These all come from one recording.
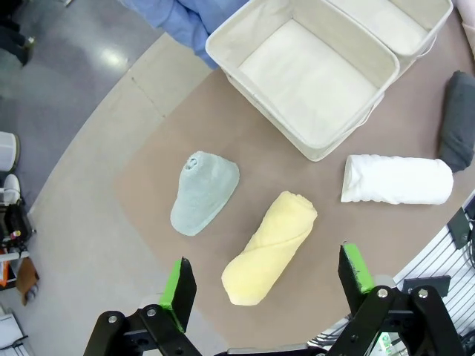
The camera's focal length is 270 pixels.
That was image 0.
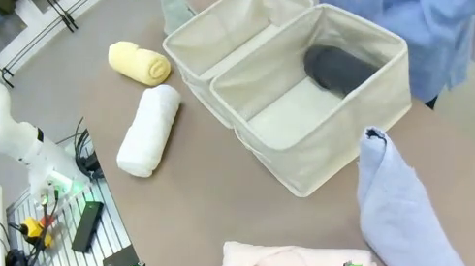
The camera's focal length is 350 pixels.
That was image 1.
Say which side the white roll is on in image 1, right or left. Left
